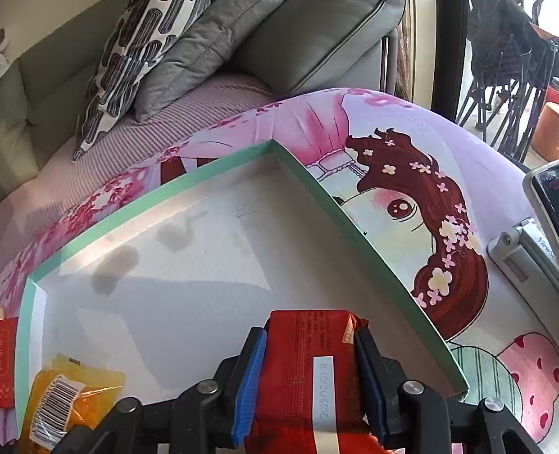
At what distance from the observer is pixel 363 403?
0.079 m

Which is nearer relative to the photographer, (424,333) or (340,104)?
(424,333)

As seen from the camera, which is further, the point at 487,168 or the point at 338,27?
the point at 338,27

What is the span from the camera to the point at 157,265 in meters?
0.203

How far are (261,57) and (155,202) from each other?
364mm

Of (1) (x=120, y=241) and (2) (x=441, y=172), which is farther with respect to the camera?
(1) (x=120, y=241)

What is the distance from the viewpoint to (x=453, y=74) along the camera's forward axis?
65.0 centimetres

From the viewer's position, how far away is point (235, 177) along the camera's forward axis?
9.40 inches

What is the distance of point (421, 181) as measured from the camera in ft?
0.668

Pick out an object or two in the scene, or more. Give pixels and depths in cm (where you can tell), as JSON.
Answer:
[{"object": "tray", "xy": [365, 251], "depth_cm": 14.7}, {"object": "red packet", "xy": [315, 391], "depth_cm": 8.7}, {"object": "yellow packet", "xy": [63, 404]}]

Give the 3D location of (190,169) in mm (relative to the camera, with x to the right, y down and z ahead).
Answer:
(-98, -65, 293)

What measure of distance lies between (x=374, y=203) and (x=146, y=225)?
19.5 centimetres

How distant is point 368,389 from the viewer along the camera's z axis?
7.8 centimetres

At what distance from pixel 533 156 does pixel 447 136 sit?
37.94 inches

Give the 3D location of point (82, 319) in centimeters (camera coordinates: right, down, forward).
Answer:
(-17.2, 7.1, 18.4)

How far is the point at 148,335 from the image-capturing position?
0.533ft

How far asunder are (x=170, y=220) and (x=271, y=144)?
11.1 cm

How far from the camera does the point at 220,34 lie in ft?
1.337
